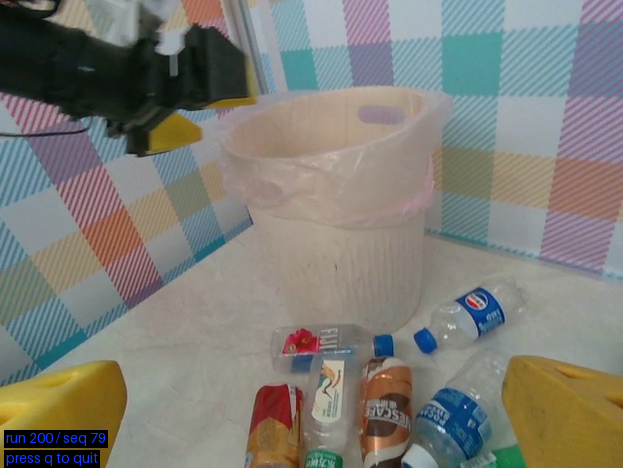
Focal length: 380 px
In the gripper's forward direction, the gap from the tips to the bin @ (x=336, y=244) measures 32.2 cm.
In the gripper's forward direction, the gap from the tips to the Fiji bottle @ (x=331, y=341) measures 31.5 cm.
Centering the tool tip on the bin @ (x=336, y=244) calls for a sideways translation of 3.1 cm right.
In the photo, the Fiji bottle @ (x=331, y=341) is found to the right of the gripper.
